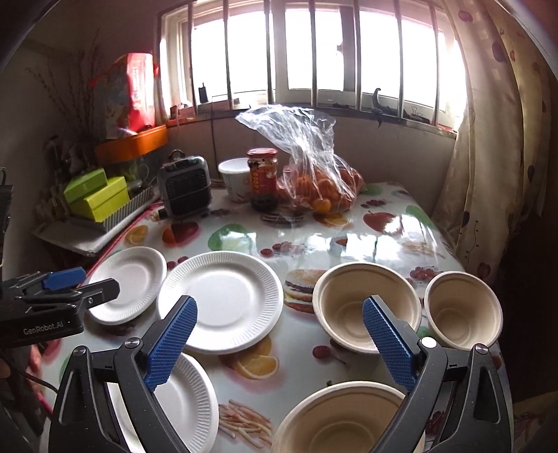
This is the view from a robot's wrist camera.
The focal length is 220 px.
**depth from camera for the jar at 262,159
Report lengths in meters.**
The jar at 262,159 sits about 0.415 meters away.

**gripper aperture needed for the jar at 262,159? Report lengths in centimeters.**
It's about 5.5 centimeters across.

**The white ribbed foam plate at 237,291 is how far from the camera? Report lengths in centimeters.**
Close to 29.9 centimeters.

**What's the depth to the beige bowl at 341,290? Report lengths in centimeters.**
Looks like 25.9 centimeters.

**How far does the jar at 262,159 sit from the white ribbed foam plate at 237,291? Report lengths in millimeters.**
Somewhere around 264 millimeters.

